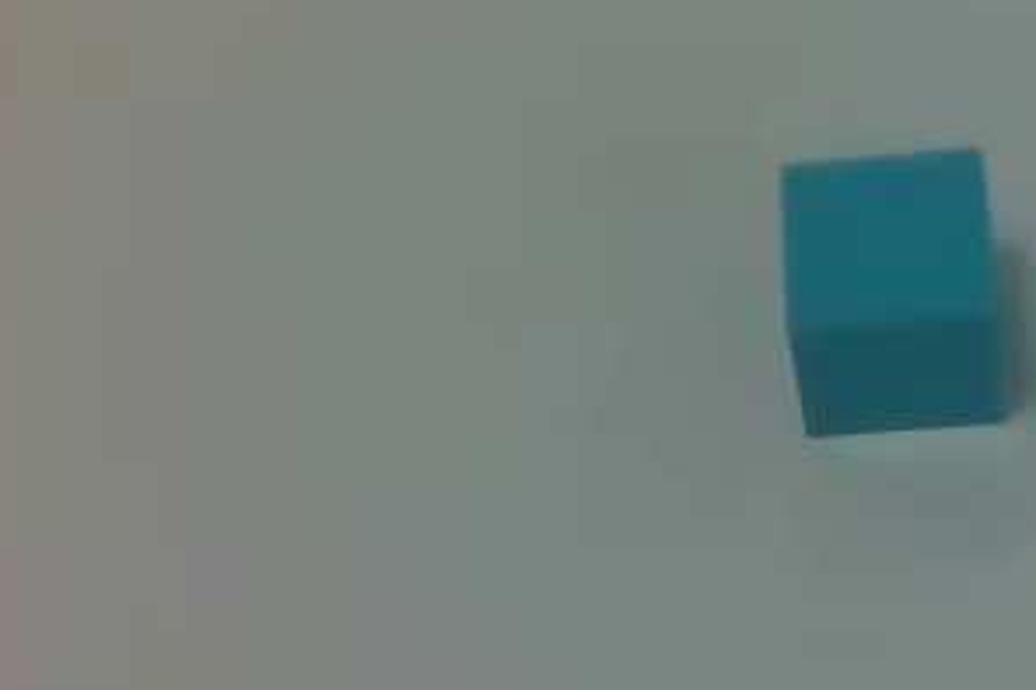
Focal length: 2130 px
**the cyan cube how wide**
approx. 4.2 cm

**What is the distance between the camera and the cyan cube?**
approx. 40.7 cm

